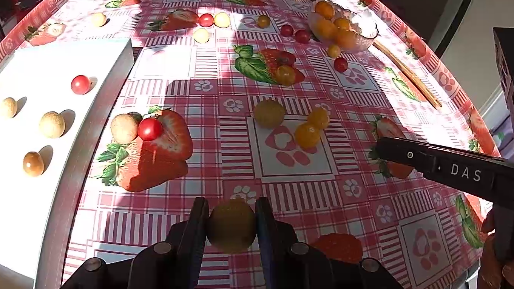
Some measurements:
1. If someone meant to list the dull yellow fruit at (268, 113) and the red cherry tomato at (81, 84) from left to right but mistakenly went right to left, which would they name first, the dull yellow fruit at (268, 113) or the red cherry tomato at (81, 84)?
the dull yellow fruit
2. Imagine a barrier running down the left edge of the frame. Which would be nearer to it sideways, the red cherry tomato at (81, 84) or the dull yellow-brown round fruit at (232, 225)?
the red cherry tomato
3. If the image's left-right axis were reversed, which side of the dull yellow fruit at (268, 113) would the tan fruit at (124, 129) be on: right or left?
right
4. In a pixel editor, which arrow, left or right, would you hold to drag a marker placed on the tan fruit at (124, 129) over to the dull yellow-brown round fruit at (232, 225)?
right
